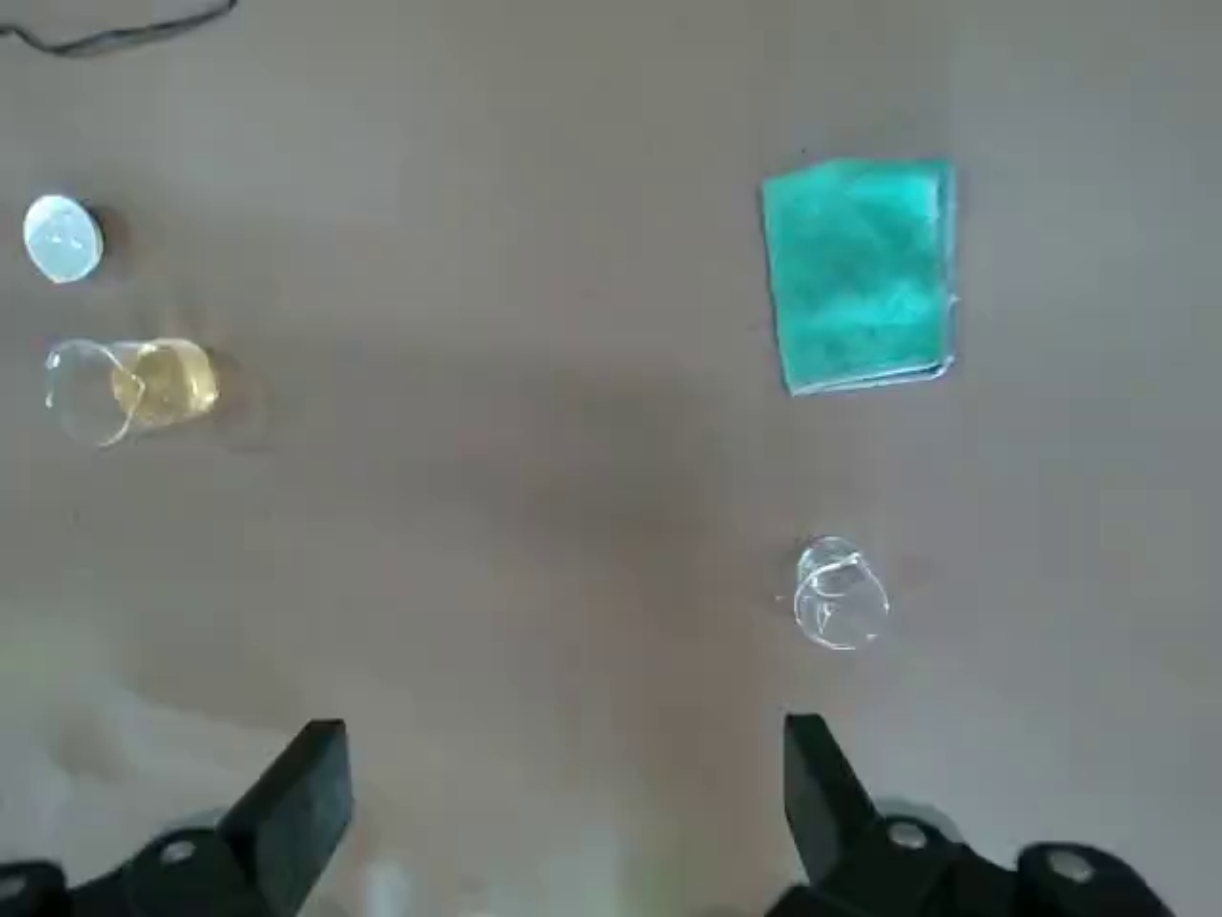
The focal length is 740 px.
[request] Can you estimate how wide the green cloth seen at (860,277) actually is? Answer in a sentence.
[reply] I'd estimate 0.118 meters.
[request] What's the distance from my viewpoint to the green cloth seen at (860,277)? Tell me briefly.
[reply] Looks like 0.487 meters.
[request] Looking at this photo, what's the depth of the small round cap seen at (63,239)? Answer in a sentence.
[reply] That's 0.606 meters.
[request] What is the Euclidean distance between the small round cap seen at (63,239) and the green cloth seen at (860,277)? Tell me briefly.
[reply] About 0.631 meters.
